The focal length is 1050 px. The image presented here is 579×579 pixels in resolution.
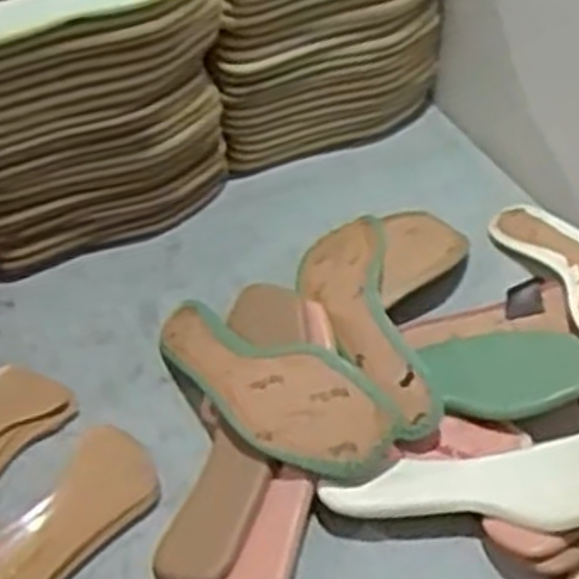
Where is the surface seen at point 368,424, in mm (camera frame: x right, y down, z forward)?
(57, 96, 765)

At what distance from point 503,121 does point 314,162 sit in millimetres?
202

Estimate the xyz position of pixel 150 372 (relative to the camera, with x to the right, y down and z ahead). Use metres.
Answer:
(-0.112, 0.066, 0.862)

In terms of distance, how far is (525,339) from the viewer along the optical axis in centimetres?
86.6

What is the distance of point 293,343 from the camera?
2.628ft

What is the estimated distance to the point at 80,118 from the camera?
86.0cm

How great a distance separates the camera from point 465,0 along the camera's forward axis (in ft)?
3.42

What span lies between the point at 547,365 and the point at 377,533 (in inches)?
7.75

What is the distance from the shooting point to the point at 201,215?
1.00 meters

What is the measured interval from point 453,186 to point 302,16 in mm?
253

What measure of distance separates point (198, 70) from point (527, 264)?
340 millimetres

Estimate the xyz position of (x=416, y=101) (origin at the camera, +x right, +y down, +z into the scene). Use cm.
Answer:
(13.5, -19.9, 109.8)

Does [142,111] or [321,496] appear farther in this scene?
[142,111]

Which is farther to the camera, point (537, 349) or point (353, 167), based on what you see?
point (353, 167)

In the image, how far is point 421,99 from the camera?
1105 mm

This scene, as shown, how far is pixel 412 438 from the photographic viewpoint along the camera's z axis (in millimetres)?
795

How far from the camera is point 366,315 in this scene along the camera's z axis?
0.85 m

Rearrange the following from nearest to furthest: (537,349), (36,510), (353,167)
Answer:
(36,510) → (537,349) → (353,167)

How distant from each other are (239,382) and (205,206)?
264 mm

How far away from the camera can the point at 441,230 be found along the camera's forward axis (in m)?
0.95

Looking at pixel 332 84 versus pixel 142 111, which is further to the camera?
pixel 332 84

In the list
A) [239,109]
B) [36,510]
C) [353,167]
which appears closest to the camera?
[36,510]

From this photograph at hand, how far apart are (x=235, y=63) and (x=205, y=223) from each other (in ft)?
0.51
